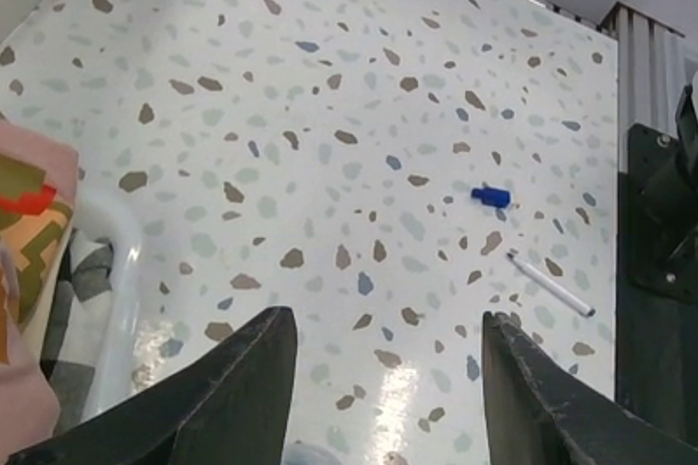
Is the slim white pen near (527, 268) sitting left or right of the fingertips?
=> Right.
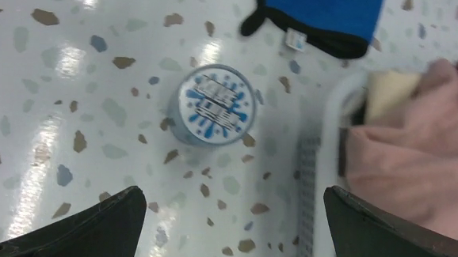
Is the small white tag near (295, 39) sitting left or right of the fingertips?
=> Right.
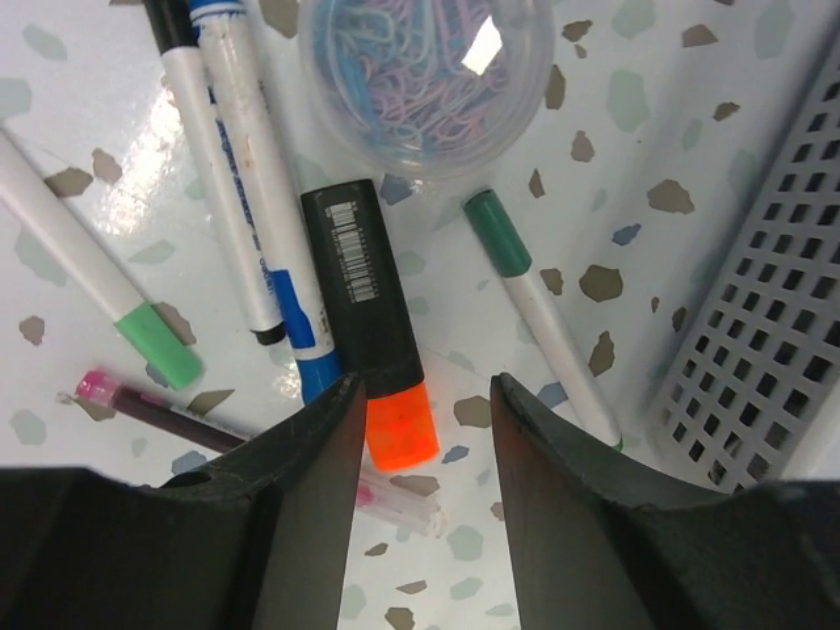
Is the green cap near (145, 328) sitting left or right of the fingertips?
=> Left.
